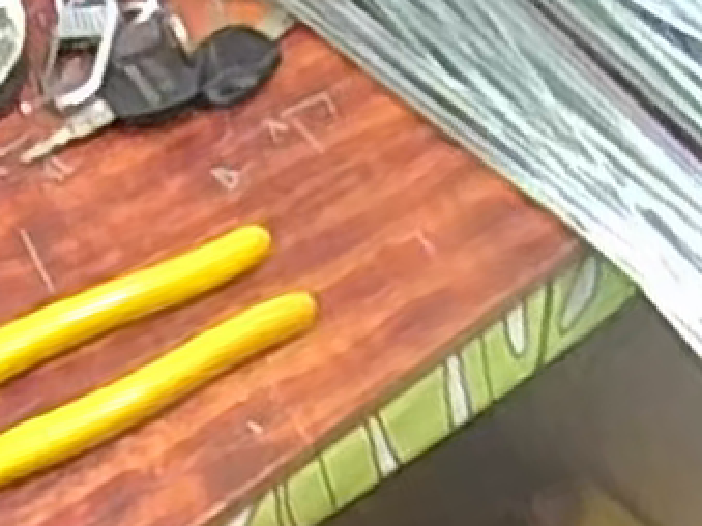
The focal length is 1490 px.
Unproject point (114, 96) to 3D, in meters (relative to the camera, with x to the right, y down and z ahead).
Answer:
(-0.074, -0.052, 0.464)

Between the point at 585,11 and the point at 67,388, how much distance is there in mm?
212

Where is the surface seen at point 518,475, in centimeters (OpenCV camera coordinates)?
(12.6, 16.3, 118.5)

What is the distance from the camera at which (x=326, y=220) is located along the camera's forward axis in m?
0.461

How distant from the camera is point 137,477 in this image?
40.4 centimetres

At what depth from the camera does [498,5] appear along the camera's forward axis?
50.0cm

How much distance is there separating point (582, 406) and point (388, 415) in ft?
2.409

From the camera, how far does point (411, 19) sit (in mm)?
497

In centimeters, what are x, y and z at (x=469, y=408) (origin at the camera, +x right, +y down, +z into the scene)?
(3.5, 4.5, 47.1)

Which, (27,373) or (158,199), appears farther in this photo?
(158,199)

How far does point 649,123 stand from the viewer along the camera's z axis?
1.607 feet

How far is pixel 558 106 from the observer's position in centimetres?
48.9

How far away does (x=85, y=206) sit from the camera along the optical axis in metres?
0.452

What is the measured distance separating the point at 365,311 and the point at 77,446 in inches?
3.71

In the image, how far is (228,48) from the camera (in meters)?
0.484

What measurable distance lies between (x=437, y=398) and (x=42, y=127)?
0.149 m

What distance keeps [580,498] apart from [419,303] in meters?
0.757

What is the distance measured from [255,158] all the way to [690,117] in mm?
139

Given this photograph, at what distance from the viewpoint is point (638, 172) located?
481 mm

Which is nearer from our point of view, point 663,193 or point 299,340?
point 299,340
